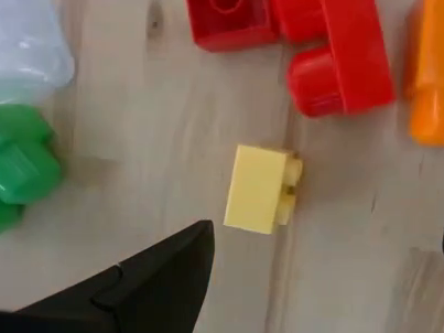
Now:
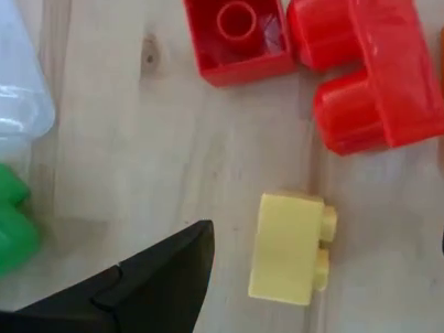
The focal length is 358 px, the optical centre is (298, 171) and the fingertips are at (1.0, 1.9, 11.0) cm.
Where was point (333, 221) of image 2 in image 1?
[296, 170]
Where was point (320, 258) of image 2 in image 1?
[284, 200]
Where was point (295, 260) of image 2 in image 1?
[261, 198]
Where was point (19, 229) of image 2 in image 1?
[45, 164]
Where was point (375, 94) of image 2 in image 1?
[335, 68]
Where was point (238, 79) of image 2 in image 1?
[226, 47]
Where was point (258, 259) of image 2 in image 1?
[232, 197]
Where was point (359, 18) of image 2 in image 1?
[327, 0]
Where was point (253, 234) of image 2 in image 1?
[231, 176]
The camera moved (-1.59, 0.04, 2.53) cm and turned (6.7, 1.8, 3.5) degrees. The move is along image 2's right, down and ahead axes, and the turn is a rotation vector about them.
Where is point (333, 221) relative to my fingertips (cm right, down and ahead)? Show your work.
In image 1: (296, 170)
Lens distortion: small
Without the rotation = (296, 170) rotated by (-6.7, -1.8, -3.5) degrees = (286, 213)
Disparity in x = 286 − 333 = -47 px
Pixels from centre = 286 − 298 = -12 px
Depth = (focal length × move right − pixels from centre × move ahead) / disparity = (358 × (-1.59) − (-12) × 2.53) / (-47) = (-569.22 − (-30.36)) / (-47) = -538.86 / (-47) = 11.5 cm
Right of the camera = (x − centre x) × depth / focal length = (333 − 298) × 11.5 / 358 = 1.1 cm
Down from the camera = (y − centre y) × depth / focal length = (221 − 171) × 11.5 / 358 = 1.6 cm
From the fingertips = (right, down, depth) − fingertips = (1.1, 1.6, 11.5) − (1.0, 1.9, 11.0) = (0.1, -0.3, 0.5) cm
If I closed now, would that point be between the fingertips? maybe
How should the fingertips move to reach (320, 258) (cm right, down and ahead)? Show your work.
In image 1: (284, 200)
Lens distortion: small
Without the rotation = (284, 200) rotated by (-6.7, -1.8, -3.5) degrees = (276, 244)
Disparity in x = 276 − 320 = -44 px
Pixels from centre = 276 − 298 = -22 px
Depth = (focal length × move right − pixels from centre × move ahead) / disparity = (358 × (-1.59) − (-22) × 2.53) / (-44) = (-569.22 − (-55.66)) / (-44) = -513.56 / (-44) = 11.7 cm
Right of the camera = (x − centre x) × depth / focal length = (320 − 298) × 11.7 / 358 = 0.7 cm
Down from the camera = (y − centre y) × depth / focal length = (258 − 171) × 11.7 / 358 = 2.8 cm
From the fingertips = (right, down, depth) − fingertips = (0.7, 2.8, 11.7) − (1.0, 1.9, 11.0) = (-0.3, 0.9, 0.7) cm
If I closed now, would that point be between the fingertips? maybe
